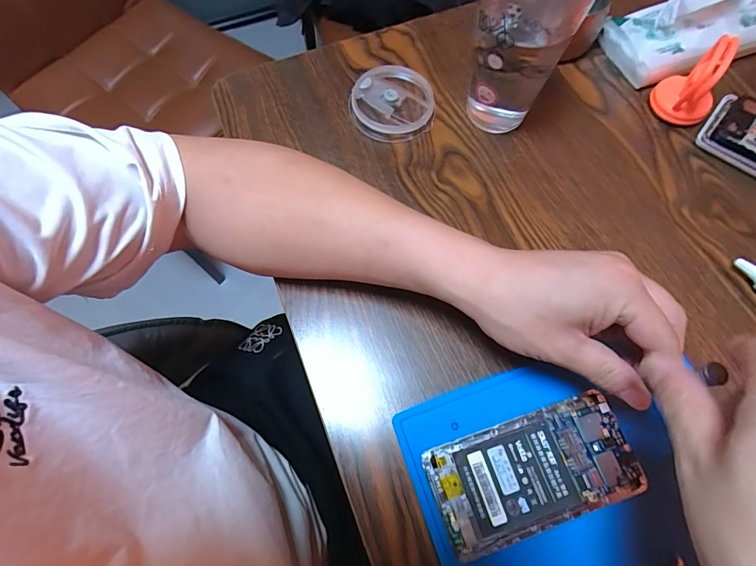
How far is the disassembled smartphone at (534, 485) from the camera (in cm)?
27.6
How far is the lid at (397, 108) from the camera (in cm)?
39.1
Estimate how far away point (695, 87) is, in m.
0.34
